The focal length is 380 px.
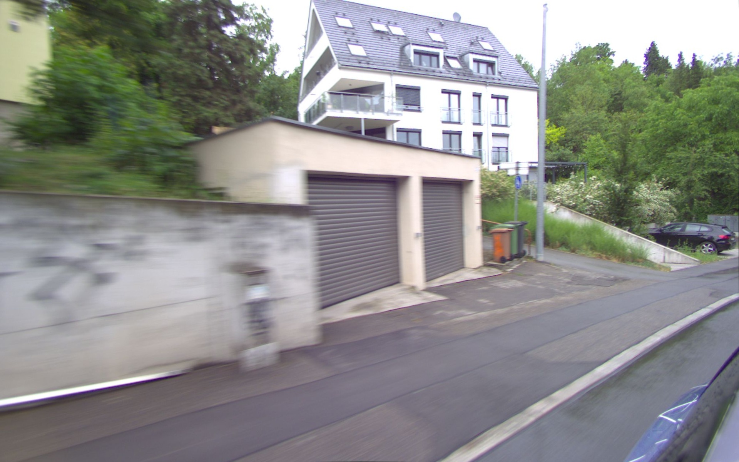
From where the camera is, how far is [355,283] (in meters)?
6.67

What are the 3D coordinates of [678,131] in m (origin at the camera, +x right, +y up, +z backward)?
(24.97, 7.28, -30.39)

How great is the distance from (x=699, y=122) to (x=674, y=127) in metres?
1.97

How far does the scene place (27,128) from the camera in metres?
8.86

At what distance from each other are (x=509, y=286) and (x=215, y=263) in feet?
22.0

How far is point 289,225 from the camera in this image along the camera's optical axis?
4.19 meters

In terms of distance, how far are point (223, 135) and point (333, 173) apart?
1732mm

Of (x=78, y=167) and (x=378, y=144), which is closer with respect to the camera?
(x=78, y=167)

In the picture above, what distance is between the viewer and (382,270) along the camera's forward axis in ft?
23.8

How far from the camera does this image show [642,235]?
63.3 ft

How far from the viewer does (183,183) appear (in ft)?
19.6

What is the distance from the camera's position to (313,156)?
5.48 meters

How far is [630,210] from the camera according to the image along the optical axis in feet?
61.6

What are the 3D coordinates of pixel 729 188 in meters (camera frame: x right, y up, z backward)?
(25.68, 2.55, -26.92)

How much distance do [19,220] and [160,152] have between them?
3502 mm

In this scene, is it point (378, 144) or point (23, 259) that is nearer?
point (23, 259)

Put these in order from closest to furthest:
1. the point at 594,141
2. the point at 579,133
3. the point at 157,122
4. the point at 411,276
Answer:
the point at 157,122, the point at 411,276, the point at 594,141, the point at 579,133

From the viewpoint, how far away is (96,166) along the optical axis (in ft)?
17.5

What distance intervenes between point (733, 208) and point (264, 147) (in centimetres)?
3457

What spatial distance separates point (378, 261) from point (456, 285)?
2.22 meters

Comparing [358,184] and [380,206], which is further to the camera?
[380,206]

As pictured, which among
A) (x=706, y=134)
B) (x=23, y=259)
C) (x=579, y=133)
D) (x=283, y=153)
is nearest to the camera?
(x=23, y=259)

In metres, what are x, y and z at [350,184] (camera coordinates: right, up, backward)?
(-0.24, 0.69, -6.58)
